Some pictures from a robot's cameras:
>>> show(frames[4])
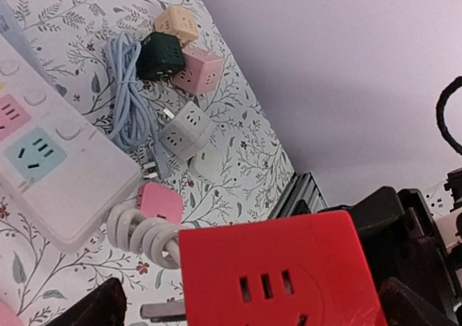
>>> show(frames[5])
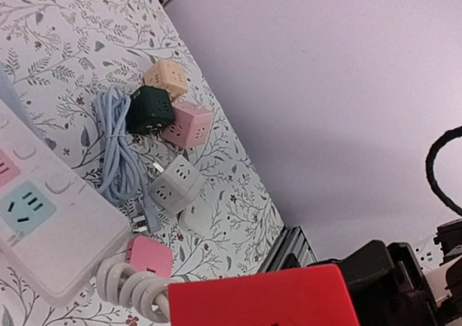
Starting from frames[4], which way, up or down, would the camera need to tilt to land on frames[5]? up
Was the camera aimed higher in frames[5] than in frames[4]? yes
